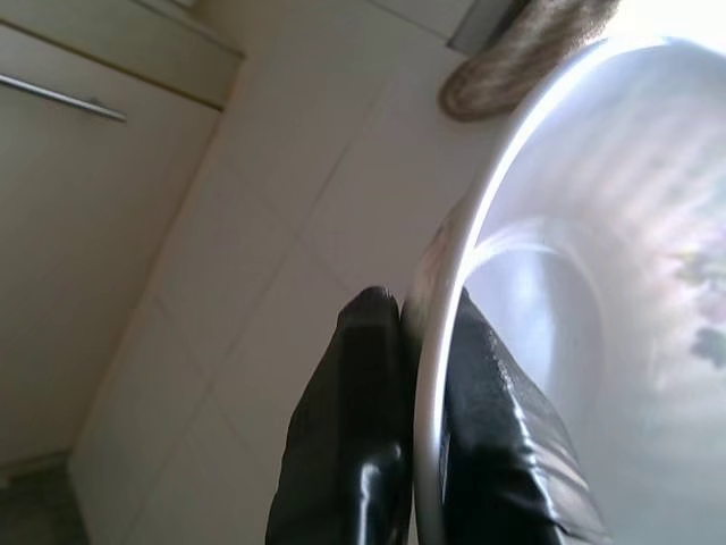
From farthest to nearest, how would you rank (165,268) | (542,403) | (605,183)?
(165,268) > (605,183) > (542,403)

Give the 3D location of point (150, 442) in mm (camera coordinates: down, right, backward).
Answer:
(304, -369, -790)

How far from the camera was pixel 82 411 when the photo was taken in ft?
2.91

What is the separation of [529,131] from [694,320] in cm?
10.9

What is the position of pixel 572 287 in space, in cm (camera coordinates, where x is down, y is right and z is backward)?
(0.6, 6.3, -13.8)

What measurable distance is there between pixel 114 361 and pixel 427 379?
93.7 centimetres

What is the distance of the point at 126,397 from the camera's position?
0.82 m

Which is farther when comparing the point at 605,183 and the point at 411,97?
the point at 411,97

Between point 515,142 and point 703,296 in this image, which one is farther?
point 703,296

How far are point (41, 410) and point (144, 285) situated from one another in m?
0.31

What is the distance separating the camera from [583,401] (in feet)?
0.48

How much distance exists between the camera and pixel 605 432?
0.482 feet

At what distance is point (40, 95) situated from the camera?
49.8 cm

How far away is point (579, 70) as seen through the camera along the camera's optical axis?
2.73 inches

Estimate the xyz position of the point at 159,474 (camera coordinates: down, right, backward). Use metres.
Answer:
(0.353, -0.348, -0.778)

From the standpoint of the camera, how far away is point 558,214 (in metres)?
0.13

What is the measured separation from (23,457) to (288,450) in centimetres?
108.3

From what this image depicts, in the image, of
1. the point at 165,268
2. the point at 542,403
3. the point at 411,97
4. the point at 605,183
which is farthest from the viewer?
the point at 165,268

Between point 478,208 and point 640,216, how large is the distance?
9.4 centimetres

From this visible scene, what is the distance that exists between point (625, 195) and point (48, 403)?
1.00 metres

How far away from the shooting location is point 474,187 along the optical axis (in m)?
0.06

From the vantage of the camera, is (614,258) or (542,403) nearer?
(542,403)

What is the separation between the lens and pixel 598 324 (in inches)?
5.65
